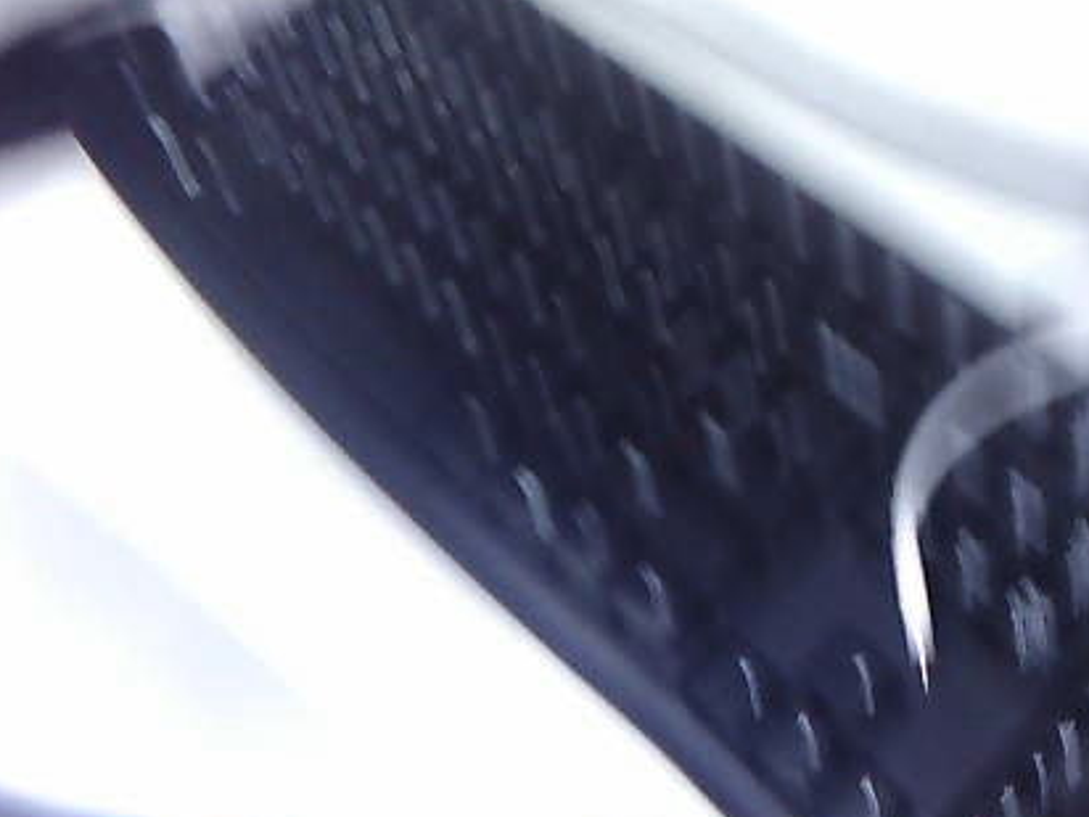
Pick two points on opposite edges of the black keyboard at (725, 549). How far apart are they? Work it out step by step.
Physical size ≈ 14.4 cm
Edges: (619, 704), (920, 269)
Apparent size = √((920 − 619)² + (704 − 269)²) = 529 px
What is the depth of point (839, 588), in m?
0.30
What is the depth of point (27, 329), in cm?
43.0
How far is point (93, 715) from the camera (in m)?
0.35
